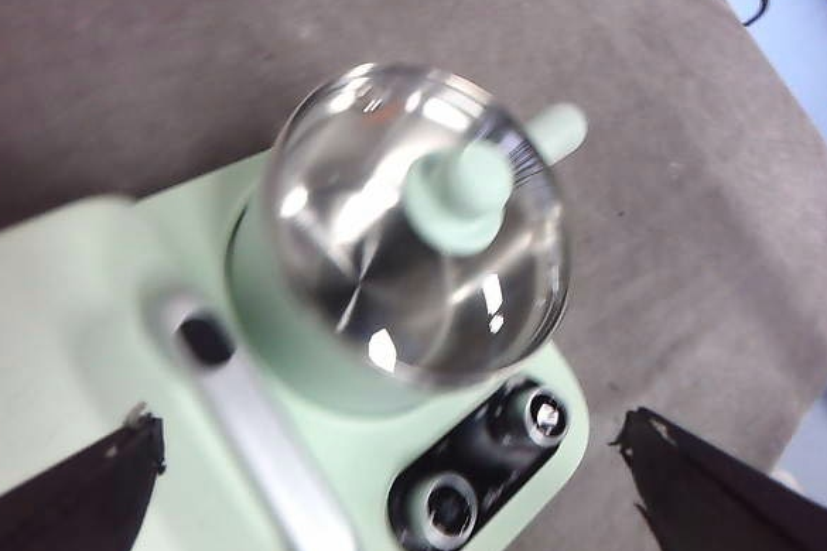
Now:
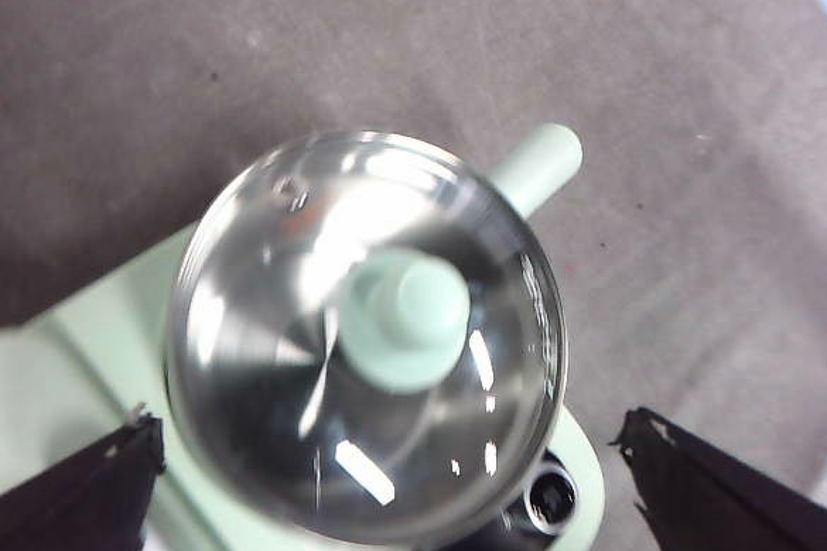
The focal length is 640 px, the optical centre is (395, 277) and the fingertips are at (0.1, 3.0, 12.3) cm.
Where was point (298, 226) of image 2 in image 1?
[369, 128]
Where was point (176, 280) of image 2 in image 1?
[274, 145]
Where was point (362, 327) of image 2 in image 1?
[425, 195]
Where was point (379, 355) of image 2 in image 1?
[437, 219]
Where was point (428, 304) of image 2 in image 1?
[482, 171]
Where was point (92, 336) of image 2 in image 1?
[175, 228]
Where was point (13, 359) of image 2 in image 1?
[121, 226]
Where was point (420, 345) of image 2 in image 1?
[471, 209]
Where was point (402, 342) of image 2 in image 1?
[456, 206]
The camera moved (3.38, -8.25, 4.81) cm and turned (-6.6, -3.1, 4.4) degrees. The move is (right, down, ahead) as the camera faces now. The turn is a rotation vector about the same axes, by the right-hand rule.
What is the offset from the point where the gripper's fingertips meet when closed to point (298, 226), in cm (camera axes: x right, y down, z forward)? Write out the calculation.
Same point in image 1: (369, 128)
Lens distortion: small
Without the rotation = (369, 128) rotated by (6.6, 3.1, -4.4) degrees = (389, 49)
Disparity in y = 49 - 226 = -177 px
Pixels from centre = 49 - 277 = -228 px
Depth = (focal length · move down - pixels from centre · move ahead) / disparity = (640 · (-8.25) - (-228) · 4.81) / (-177) = (-5280 - (-1096.68)) / (-177) = -4183.32 / (-177) = 23.6 cm
Right of the camera = (x - centre x) · depth / focal length = (298 - 395) · 23.6 / 640 = -3.6 cm
Down from the camera = (y - centre y) · depth / focal length = (226 - 277) · 23.6 / 640 = -1.9 cm
From the fingertips = (right, down, depth) - fingertips = (-3.6, -1.9, 23.6) - (0.1, 3.0, 12.3) = (-3.7, -4.9, 11.3) cm
Between the fingers? no
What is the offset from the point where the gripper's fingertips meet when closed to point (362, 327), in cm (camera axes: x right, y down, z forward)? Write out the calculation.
Same point in image 1: (425, 195)
Lens distortion: small
Without the rotation = (425, 195) rotated by (6.6, 3.1, -4.4) degrees = (451, 115)
Disparity in y = 115 - 327 = -212 px
Pixels from centre = 115 - 277 = -162 px
Depth = (focal length · move down - pixels from centre · move ahead) / disparity = (640 · (-8.25) - (-162) · 4.81) / (-212) = (-5280 - (-779.22)) / (-212) = -4500.78 / (-212) = 21.2 cm
Right of the camera = (x - centre x) · depth / focal length = (362 - 395) · 21.2 / 640 = -1.1 cm
Down from the camera = (y - centre y) · depth / focal length = (327 - 277) · 21.2 / 640 = 1.7 cm
From the fingertips = (right, down, depth) - fingertips = (-1.1, 1.7, 21.2) - (0.1, 3.0, 12.3) = (-1.2, -1.3, 8.9) cm
Between the fingers? no
